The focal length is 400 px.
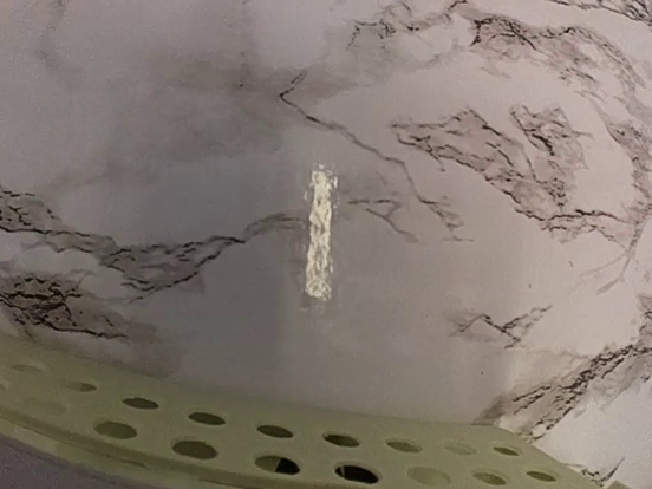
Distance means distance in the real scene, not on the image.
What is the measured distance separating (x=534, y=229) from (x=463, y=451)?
0.228ft

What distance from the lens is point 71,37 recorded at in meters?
0.094

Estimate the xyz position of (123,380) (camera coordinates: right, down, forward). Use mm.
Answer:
(-51, 34, 87)

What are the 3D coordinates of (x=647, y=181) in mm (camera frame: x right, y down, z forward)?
(128, -26, 122)

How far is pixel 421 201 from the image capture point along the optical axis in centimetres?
10.8

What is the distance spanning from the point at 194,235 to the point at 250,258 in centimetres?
1.6

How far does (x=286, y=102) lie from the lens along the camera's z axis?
0.103m

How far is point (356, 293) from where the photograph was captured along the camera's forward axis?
0.343ft

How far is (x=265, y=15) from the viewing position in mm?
102

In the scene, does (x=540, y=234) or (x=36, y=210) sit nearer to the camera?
(x=36, y=210)

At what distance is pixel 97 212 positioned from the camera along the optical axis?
0.313ft

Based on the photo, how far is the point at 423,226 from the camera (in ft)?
0.353

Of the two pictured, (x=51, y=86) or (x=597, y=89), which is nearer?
(x=51, y=86)

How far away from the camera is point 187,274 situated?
3.88 inches

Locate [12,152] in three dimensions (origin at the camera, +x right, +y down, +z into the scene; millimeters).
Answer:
(-93, -28, 91)

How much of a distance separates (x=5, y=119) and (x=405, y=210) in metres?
0.124

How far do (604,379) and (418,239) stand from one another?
9.4 centimetres

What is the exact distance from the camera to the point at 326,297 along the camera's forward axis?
10.4 cm

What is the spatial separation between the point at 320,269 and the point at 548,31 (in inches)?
4.70

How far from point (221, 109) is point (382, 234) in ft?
0.180
